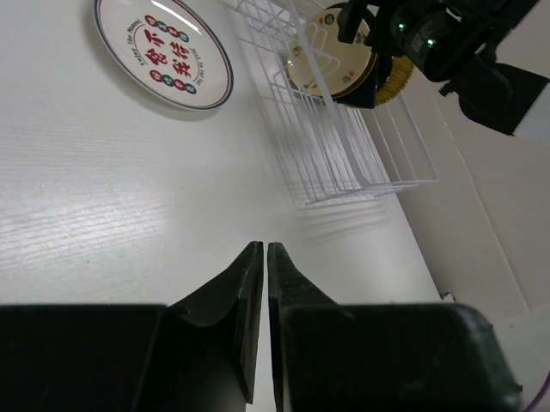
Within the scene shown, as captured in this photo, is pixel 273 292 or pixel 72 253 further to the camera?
pixel 72 253

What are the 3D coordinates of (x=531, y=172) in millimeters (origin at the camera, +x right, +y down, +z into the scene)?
(476, -71, 623)

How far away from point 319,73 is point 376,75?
0.17m

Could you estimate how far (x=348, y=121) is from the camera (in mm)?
717

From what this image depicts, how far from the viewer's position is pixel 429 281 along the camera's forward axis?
2.340ft

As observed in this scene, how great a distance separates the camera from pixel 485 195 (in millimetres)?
678

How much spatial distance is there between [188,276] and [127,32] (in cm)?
28.4

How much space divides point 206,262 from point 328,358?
1.055ft

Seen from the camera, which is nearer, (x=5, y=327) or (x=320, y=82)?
(x=5, y=327)

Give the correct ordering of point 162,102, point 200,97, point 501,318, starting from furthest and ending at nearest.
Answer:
point 501,318, point 200,97, point 162,102

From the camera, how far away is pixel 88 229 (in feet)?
0.89

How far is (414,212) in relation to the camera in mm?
777

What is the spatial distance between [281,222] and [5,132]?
0.30m

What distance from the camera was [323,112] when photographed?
25.53 inches

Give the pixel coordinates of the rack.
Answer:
(344, 163)

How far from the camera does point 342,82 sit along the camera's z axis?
0.56 metres

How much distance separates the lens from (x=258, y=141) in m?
0.47

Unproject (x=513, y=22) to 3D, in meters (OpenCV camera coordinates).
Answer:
(0.218, -0.174, 0.308)
